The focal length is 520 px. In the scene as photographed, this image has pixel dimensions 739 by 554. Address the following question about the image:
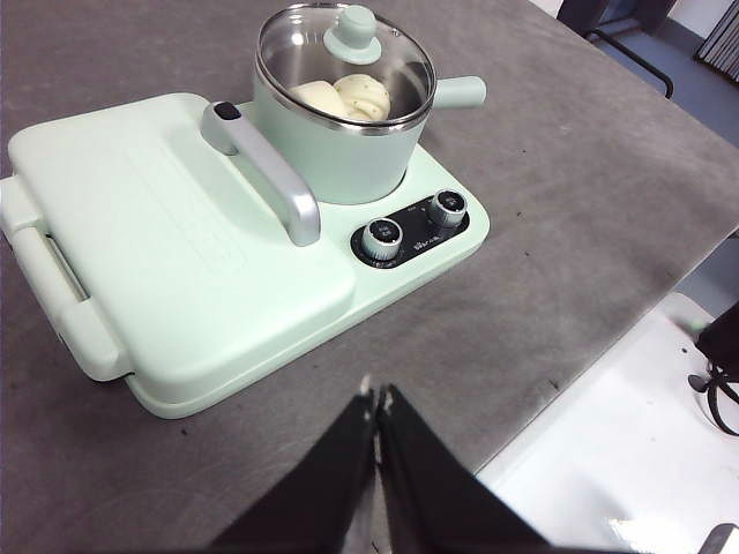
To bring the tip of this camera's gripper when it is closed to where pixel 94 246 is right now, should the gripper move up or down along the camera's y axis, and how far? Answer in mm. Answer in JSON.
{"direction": "up", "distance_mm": 51}

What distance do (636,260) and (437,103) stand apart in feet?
0.996

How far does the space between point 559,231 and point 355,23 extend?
33.9cm

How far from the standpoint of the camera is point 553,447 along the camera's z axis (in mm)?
444

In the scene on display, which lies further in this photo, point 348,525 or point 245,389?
point 245,389

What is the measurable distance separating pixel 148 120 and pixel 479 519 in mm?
448

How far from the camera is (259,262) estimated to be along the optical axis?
0.374 m

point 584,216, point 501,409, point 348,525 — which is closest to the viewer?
point 348,525

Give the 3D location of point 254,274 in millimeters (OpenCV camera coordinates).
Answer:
(-87, -2, 368)

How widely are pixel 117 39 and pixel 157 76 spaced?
0.272ft

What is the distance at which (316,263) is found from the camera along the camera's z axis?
0.387 m

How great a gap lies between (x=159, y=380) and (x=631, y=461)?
385 millimetres

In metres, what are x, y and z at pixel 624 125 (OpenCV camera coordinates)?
(0.373, -0.231, 0.799)

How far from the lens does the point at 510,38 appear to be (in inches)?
34.95

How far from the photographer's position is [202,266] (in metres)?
0.362

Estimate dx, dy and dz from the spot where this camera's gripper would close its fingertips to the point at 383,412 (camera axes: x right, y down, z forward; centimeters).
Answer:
(0.0, -0.2, -1.6)

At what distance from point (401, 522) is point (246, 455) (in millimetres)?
316

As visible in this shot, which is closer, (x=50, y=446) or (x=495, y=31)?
(x=50, y=446)

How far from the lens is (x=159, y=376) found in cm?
31.9

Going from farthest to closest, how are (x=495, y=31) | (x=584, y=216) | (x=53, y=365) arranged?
1. (x=495, y=31)
2. (x=584, y=216)
3. (x=53, y=365)

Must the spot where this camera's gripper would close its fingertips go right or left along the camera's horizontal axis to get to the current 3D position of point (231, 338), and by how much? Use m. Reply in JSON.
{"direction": "left", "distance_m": 0.095}

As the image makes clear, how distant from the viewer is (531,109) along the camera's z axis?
767mm

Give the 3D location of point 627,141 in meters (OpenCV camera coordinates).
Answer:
(0.366, -0.200, 0.774)

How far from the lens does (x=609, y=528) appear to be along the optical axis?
0.412 metres

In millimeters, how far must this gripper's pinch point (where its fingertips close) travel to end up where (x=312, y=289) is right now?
255

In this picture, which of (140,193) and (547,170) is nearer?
(140,193)

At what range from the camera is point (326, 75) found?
463 mm
